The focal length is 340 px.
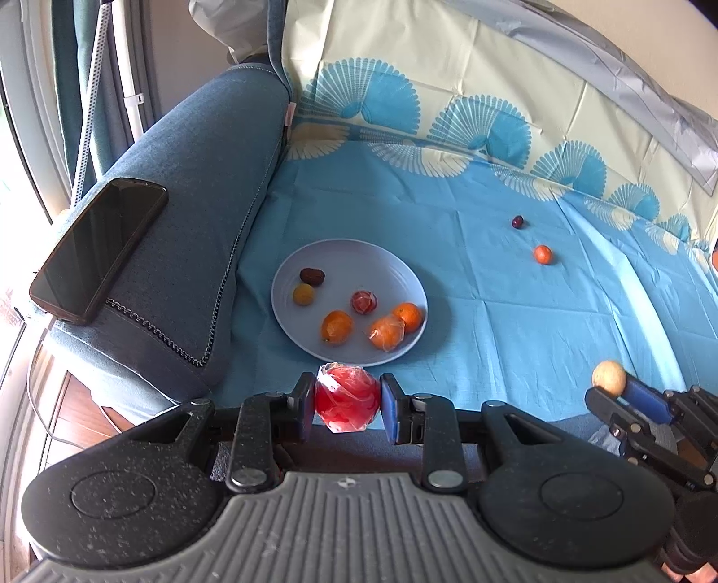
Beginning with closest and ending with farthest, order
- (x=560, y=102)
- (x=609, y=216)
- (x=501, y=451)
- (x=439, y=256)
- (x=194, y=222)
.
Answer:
(x=501, y=451) → (x=194, y=222) → (x=439, y=256) → (x=560, y=102) → (x=609, y=216)

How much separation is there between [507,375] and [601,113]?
762mm

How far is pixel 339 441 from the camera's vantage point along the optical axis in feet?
1.096

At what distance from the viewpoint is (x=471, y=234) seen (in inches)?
22.70

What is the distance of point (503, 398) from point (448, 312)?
0.476 ft

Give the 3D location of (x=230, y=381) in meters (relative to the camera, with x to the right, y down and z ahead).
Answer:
(-0.132, 0.091, 0.348)

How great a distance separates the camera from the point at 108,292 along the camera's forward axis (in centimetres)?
21.9

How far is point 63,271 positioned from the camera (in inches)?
8.04

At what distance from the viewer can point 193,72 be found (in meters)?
0.746

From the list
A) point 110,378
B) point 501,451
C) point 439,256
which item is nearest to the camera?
point 501,451

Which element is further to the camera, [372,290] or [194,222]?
[372,290]

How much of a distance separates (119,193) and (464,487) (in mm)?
360

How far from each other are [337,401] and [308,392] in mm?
18

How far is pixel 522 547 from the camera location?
0.038m

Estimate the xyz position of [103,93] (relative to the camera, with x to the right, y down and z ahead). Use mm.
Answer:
(-612, -514, 539)

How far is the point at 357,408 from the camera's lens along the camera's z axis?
0.129 meters

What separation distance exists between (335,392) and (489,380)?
338 mm

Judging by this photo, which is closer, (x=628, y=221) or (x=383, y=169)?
(x=383, y=169)

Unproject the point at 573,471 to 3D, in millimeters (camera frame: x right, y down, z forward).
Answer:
(49, 37, 54)

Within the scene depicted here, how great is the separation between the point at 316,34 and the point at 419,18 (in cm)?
22.2

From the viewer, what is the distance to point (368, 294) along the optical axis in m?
0.422

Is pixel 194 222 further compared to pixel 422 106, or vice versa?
pixel 422 106
